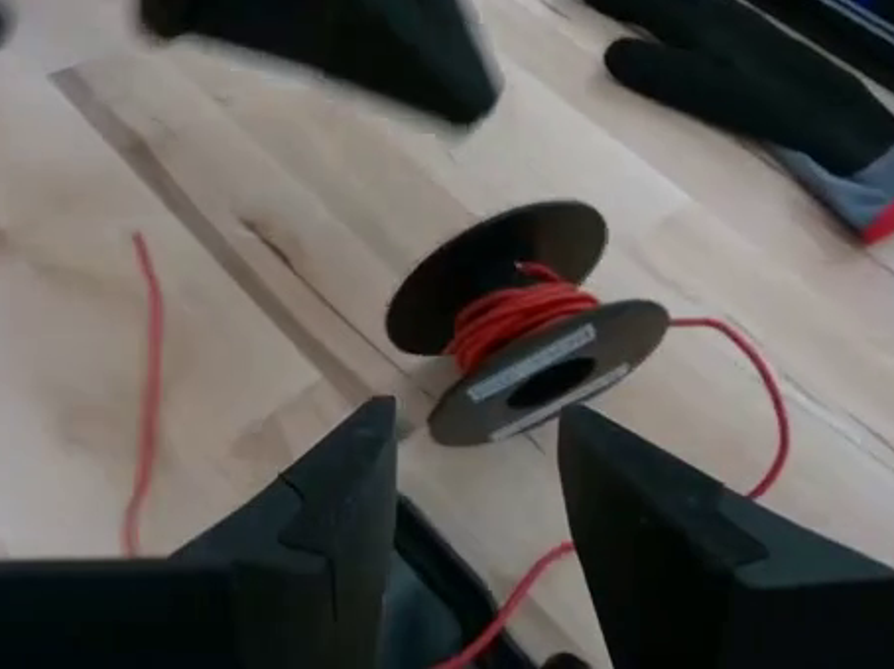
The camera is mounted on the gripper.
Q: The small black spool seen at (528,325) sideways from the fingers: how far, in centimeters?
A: Right by 1.4 centimeters
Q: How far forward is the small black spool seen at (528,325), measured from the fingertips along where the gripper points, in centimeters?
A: 4.3 centimeters
